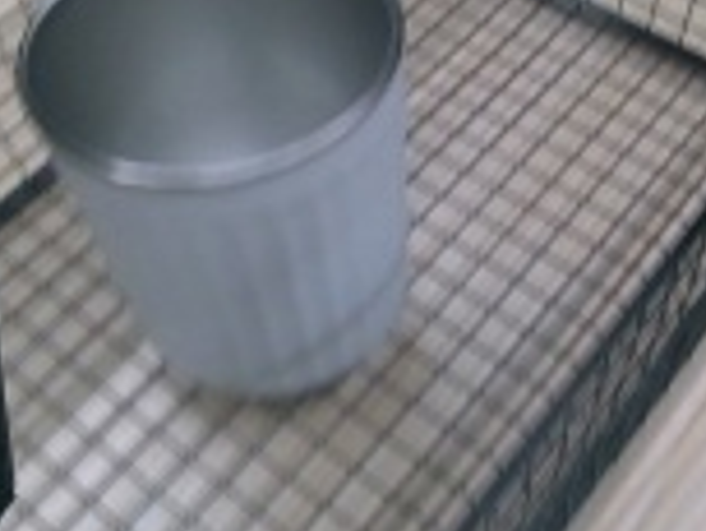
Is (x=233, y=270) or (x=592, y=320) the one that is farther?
(x=592, y=320)

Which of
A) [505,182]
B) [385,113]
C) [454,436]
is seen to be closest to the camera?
[385,113]

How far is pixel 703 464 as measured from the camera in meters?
0.277

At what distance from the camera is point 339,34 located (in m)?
0.267

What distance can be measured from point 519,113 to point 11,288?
0.181 metres

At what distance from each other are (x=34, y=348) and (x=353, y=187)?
14.0cm

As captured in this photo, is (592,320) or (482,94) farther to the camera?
(482,94)

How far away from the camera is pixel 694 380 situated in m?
0.292

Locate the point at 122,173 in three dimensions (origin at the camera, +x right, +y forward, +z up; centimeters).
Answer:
(-4.7, 20.8, 1.9)

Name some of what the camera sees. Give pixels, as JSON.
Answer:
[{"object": "silver metal mug", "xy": [223, 163]}]

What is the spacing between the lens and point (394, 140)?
0.755ft

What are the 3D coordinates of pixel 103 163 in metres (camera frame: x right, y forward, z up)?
(-0.051, 0.209, 0.021)

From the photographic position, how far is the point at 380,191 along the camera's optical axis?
0.774 ft

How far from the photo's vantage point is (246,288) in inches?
9.26

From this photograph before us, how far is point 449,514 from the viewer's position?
275 millimetres

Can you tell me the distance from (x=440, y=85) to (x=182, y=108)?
0.111m

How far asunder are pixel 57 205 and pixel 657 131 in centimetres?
20.7

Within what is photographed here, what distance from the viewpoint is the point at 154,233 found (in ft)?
0.720
